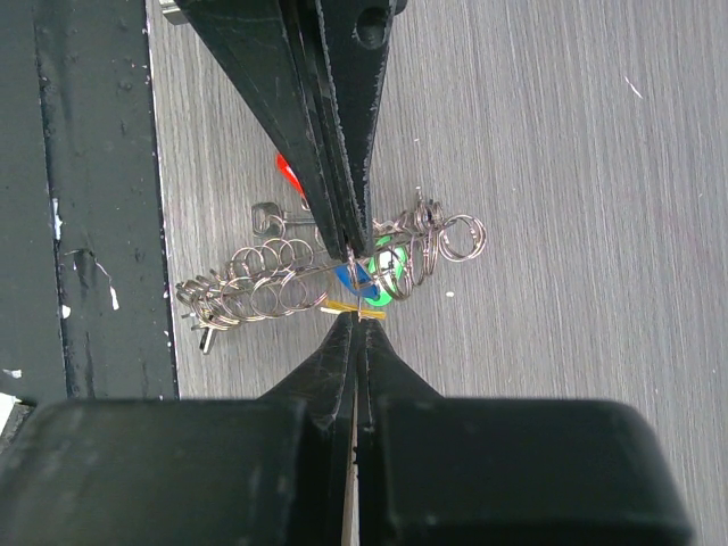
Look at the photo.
Prompt: closest to cam between the spot at pixel <469, 217> and the spot at pixel <139, 396>?
Response: Pretty sure it's the spot at pixel <139, 396>.

Prompt: I need to know which is nearer the camera, the spot at pixel <369, 361> or the spot at pixel <312, 180>.
Response: The spot at pixel <369, 361>.

Prompt: From this vantage point, how far off is the spot at pixel <213, 300> (meters)?
Response: The camera is 0.278 m from the spot at pixel <213, 300>.

Prompt: Tell me how far into the scene the spot at pixel <135, 334> sits, measured from the camera. I need it in meters.
Response: It's 0.272 m away.

Prompt: Report the depth value at the spot at pixel <543, 363>. I need it in meters.
Response: The camera is 0.343 m from the spot at pixel <543, 363>.

Prompt: How distant is the spot at pixel <312, 180> from the spot at pixel <139, 396> (meters)?
Response: Estimated: 0.217 m.

Prompt: What distance separates the spot at pixel <469, 217> from the spot at pixel <135, 334> (meters)?
Response: Somewhere around 0.238 m.

